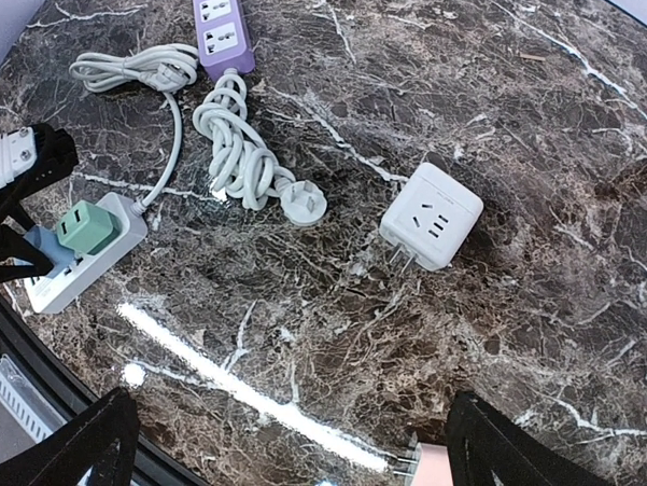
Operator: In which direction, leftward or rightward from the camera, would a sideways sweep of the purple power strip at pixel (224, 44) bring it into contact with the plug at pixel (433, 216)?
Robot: rightward
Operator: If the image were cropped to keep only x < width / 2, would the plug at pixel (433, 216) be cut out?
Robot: yes
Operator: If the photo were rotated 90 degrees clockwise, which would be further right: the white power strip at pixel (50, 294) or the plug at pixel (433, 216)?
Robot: the plug
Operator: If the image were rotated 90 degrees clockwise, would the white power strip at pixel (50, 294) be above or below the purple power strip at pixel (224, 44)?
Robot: above
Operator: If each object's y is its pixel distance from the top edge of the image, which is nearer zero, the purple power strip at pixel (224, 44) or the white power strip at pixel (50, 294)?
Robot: the purple power strip
